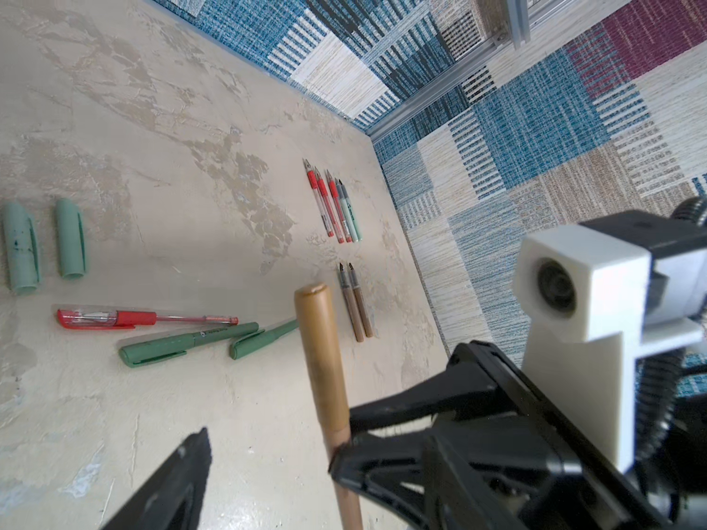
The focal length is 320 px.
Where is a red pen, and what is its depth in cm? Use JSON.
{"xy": [322, 186], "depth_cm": 56.6}
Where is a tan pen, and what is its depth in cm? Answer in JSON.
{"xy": [356, 288], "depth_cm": 54.2}
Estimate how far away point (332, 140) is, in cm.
67.9
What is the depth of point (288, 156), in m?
0.524
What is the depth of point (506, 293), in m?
0.747
